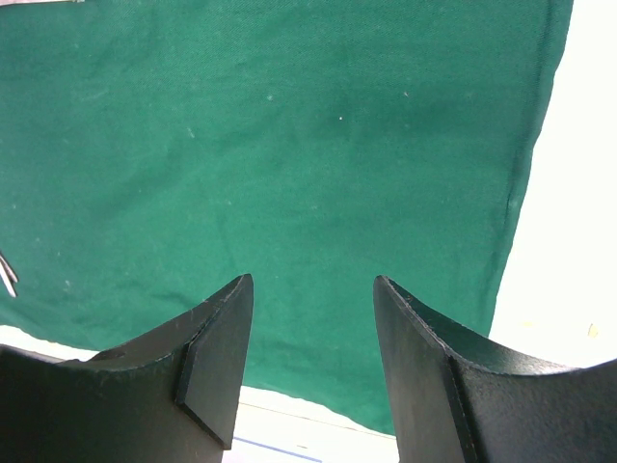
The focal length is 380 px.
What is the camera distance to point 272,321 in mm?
308

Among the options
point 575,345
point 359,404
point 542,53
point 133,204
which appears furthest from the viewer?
point 359,404

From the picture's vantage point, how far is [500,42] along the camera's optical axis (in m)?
0.155

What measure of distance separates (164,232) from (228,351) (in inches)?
8.17

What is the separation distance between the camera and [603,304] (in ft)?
0.688

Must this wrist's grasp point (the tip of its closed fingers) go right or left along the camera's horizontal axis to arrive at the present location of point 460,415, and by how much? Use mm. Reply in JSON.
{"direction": "right", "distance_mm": 25}

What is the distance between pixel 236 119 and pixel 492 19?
134 millimetres

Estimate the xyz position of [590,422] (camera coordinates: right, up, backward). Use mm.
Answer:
(27, -18, -37)

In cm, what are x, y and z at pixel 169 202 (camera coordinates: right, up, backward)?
(-10.5, 2.5, -26.9)

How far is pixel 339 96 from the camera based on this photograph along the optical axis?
190 millimetres

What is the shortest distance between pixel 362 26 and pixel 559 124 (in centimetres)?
9.8

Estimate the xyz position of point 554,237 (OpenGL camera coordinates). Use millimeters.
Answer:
(125, 0, -197)

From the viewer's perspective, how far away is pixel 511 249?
0.207m

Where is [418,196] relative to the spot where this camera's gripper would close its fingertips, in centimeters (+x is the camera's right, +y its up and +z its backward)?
(5.7, 4.0, -5.8)

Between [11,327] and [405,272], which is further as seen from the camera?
[11,327]

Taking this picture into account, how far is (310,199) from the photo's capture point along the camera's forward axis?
9.08 inches

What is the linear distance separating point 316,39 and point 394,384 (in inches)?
6.03

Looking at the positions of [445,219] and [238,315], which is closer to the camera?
[238,315]

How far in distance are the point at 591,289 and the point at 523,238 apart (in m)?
0.050

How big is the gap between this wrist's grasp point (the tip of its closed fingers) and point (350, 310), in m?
0.132

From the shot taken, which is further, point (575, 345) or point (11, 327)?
point (11, 327)

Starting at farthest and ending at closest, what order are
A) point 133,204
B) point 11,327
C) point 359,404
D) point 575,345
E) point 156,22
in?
1. point 11,327
2. point 359,404
3. point 133,204
4. point 575,345
5. point 156,22

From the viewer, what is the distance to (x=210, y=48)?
0.637 feet

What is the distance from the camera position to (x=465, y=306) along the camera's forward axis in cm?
23.9

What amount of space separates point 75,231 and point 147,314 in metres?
0.098

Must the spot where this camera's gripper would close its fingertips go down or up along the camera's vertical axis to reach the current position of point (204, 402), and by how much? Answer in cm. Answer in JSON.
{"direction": "down", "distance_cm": 1.9}

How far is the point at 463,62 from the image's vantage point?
0.537 feet
